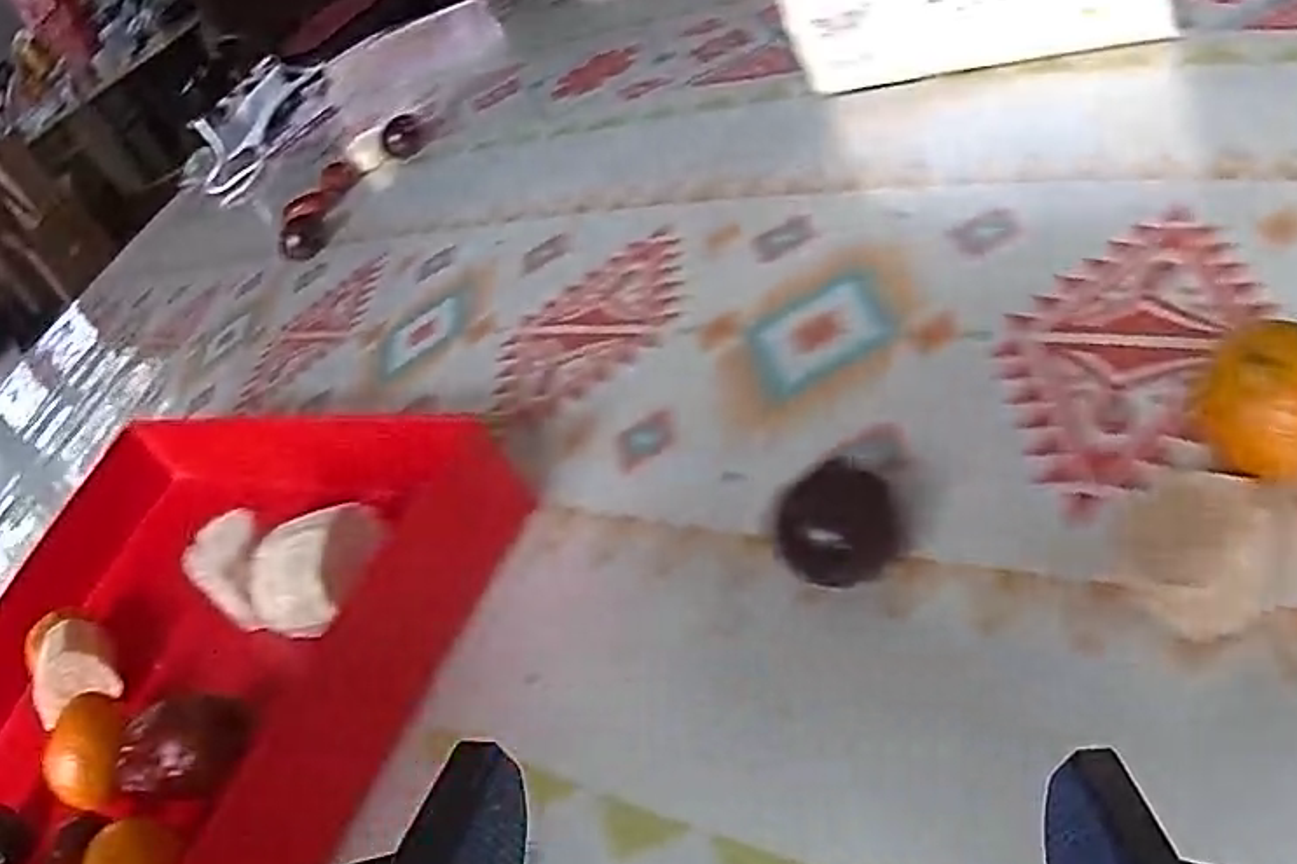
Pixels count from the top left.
(1) From the camera's angle, does the dark fruit at pixel 838,521 head right if it's pushed away from the pale chunk at pixel 1207,564?
Solution: no
(2) Would a left-to-right scan of this photo reach the dark fruit at pixel 838,521 before the pale chunk at pixel 1207,564?
Solution: yes
